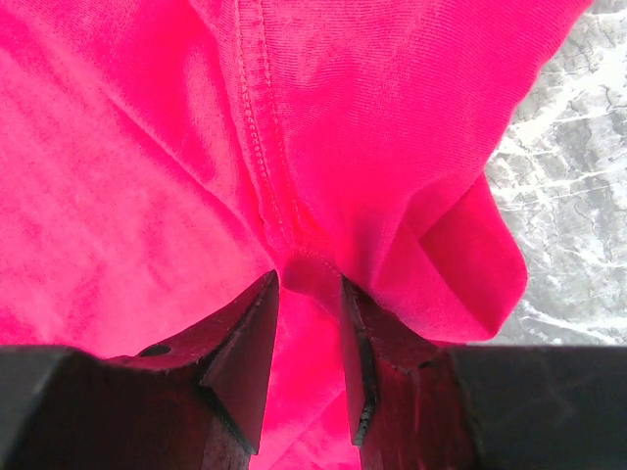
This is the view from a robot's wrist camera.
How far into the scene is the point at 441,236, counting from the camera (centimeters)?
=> About 14.2 cm from the camera.
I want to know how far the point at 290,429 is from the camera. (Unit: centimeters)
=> Somewhere near 19.6 cm.
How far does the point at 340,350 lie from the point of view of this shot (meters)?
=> Roughly 0.180 m.
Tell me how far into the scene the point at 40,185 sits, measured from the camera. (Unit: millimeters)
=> 170 mm.
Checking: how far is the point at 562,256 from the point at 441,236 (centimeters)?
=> I'd say 6.4 cm.
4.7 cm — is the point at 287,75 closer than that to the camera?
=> No.
